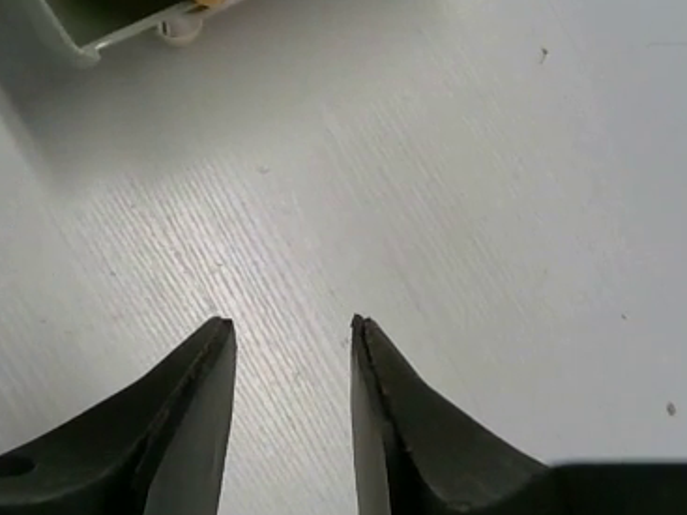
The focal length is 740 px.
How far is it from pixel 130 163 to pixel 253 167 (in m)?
0.06

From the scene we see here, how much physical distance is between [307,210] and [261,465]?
119 millimetres

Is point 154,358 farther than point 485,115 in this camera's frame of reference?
No

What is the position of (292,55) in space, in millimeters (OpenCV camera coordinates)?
(-25, -101, 364)

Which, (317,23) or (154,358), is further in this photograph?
(317,23)

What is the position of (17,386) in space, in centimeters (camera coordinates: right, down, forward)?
(-13.4, 5.3, 29.8)

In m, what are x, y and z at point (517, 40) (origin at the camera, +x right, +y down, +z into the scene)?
(0.097, -0.121, 0.409)

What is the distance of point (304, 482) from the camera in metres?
0.33

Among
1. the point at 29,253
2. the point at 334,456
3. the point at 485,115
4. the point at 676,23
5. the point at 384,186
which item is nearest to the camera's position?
the point at 29,253

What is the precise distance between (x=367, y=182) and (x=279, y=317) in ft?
0.27

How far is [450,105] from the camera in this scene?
0.39 m

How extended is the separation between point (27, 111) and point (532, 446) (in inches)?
11.28

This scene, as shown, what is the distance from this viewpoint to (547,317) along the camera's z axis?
1.256 feet

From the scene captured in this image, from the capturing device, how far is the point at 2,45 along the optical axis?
0.32m

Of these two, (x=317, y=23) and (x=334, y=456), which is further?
(x=317, y=23)

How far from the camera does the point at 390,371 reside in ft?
0.37

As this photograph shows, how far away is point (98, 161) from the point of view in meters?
0.32

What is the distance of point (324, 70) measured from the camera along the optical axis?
36.8 centimetres

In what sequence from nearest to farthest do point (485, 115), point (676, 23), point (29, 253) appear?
point (29, 253) < point (485, 115) < point (676, 23)

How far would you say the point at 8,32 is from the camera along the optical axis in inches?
12.66

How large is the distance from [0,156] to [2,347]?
82mm

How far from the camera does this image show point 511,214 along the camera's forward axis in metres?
0.39

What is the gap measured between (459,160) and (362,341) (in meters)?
0.26
